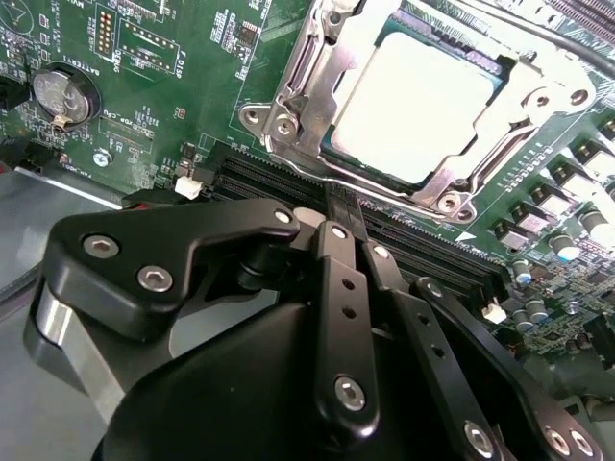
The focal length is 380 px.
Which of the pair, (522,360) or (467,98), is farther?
(522,360)

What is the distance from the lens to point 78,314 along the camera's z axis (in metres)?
0.070

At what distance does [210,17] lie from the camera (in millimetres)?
119

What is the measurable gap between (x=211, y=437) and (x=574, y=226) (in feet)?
0.531

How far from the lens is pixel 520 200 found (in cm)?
15.0

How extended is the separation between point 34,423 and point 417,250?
15.0 cm

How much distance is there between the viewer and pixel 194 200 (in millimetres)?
150

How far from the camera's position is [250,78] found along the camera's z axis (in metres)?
0.131

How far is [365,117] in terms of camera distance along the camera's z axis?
4.99 inches

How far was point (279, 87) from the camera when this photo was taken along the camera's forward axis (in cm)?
12.7

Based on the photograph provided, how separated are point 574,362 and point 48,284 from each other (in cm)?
24.6

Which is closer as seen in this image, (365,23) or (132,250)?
(132,250)

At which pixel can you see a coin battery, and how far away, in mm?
(64,93), 136 mm

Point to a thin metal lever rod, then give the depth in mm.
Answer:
(380, 187), 147 mm

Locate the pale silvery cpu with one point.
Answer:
[413, 101]

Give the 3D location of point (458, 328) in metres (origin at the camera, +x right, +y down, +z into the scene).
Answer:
(0.042, 0.028, 0.105)

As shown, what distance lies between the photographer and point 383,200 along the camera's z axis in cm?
15.4

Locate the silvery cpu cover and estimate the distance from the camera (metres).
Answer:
[524, 101], 0.118 metres

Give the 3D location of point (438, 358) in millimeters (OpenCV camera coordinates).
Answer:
(28, 28, 81)

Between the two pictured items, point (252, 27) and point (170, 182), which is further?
point (170, 182)

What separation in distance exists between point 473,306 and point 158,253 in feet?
0.496
